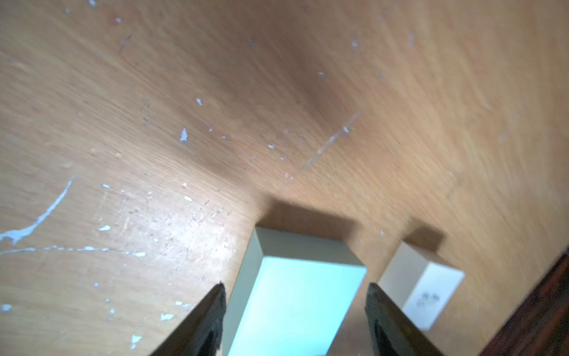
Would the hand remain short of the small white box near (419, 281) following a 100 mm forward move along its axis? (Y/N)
N
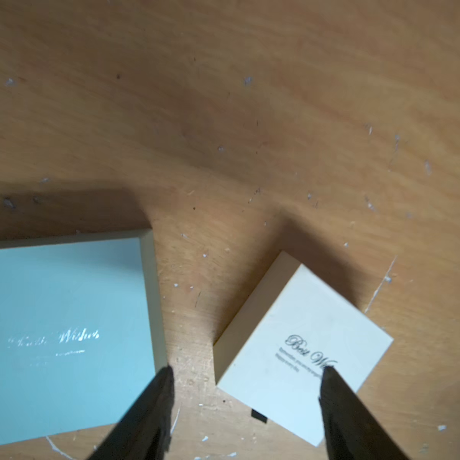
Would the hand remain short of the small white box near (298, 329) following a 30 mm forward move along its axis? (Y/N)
Y
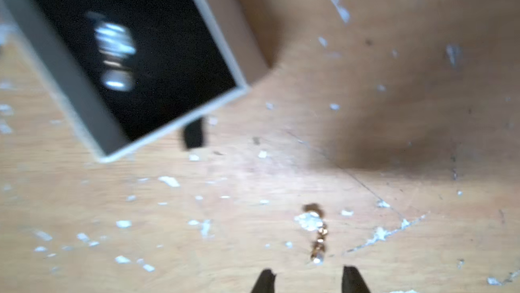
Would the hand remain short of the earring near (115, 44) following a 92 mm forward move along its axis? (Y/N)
N
